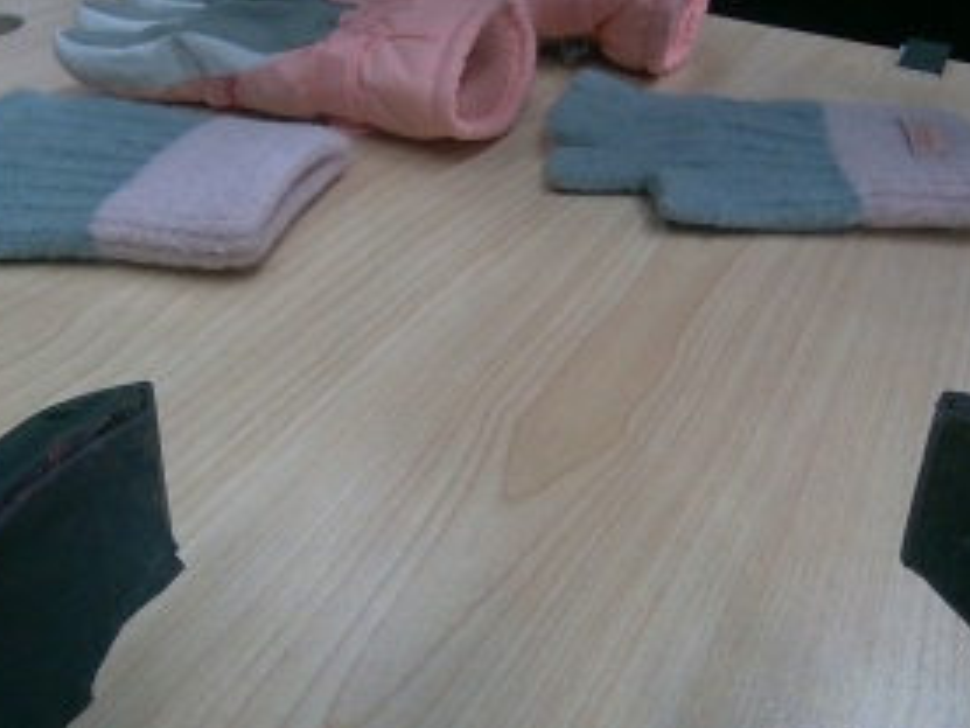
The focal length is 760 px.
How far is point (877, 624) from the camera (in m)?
0.140
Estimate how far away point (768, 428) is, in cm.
17.9
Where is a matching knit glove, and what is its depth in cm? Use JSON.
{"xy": [222, 36], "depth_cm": 28.5}
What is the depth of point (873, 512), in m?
0.160
